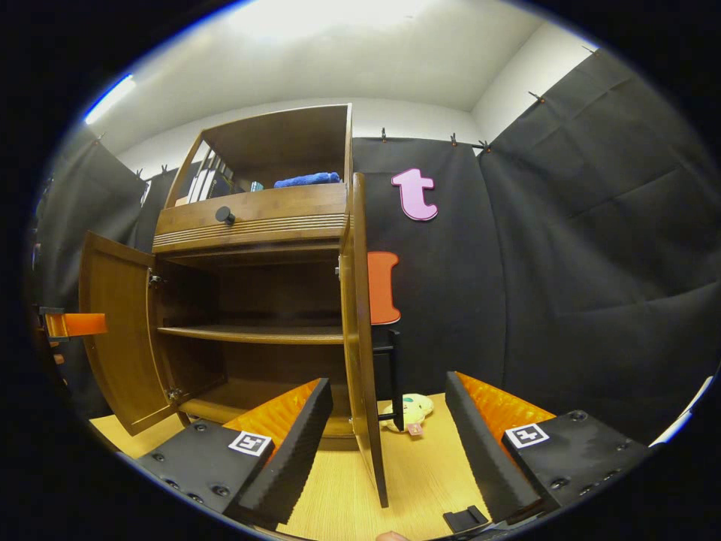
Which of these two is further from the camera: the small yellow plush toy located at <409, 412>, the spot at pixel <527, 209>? spot at pixel <527, 209>
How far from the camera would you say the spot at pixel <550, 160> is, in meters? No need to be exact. 0.66
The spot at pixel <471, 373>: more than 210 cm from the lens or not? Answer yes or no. No
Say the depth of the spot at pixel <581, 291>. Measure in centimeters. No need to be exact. 55
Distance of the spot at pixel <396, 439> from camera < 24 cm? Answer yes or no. No
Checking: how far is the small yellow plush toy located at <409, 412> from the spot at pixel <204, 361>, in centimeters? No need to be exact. 73
